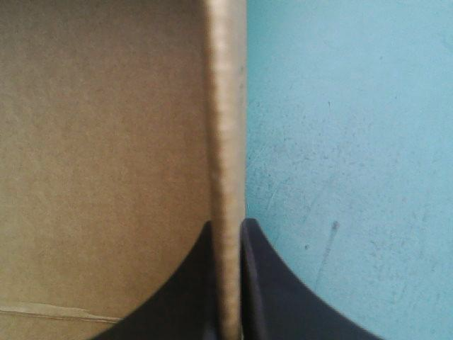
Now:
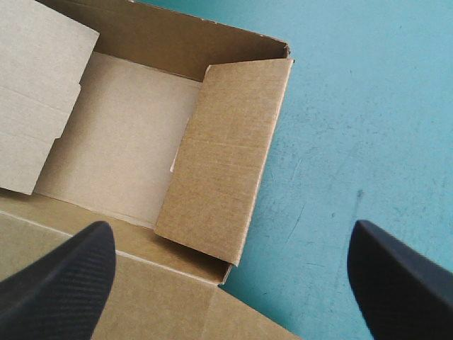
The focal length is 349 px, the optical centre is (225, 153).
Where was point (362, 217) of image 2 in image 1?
[336, 251]
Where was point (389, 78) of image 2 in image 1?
[368, 109]
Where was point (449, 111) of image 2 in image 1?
[431, 142]
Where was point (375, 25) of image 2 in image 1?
[355, 57]
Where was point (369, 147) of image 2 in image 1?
[345, 178]
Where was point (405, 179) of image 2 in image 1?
[383, 211]
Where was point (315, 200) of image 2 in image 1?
[289, 231]
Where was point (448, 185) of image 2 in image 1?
[429, 219]
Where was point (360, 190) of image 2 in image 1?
[335, 222]
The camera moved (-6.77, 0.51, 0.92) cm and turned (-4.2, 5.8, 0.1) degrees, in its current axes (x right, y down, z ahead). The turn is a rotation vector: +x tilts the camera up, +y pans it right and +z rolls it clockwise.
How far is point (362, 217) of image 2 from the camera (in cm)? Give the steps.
In image 1: (336, 251)
Lens distortion: small
Corrected for the turn = (336, 251) rotated by (4.2, -5.8, -0.1) degrees = (297, 222)
Parallax in x = 297 - 362 = -65 px
Pixels from centre = 297 - 225 = 72 px
Depth = (focal length * move right - pixels from centre * move ahead) / parallax = (349 * (-6.77) - 72 * 0.92) / (-65) = (-2362.73 - 66.24) / (-65) = -2428.97 / (-65) = 37.4 cm
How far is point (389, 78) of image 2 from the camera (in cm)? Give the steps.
In image 1: (368, 109)
Lens distortion: small
Corrected for the turn = (368, 109) rotated by (4.2, -5.8, -0.1) degrees = (330, 85)
Parallax in x = 330 - 389 = -59 px
Pixels from centre = 330 - 225 = 105 px
Depth = (focal length * move right - pixels from centre * move ahead) / parallax = (349 * (-6.77) - 105 * 0.92) / (-59) = (-2362.73 - 96.6) / (-59) = -2459.33 / (-59) = 41.7 cm
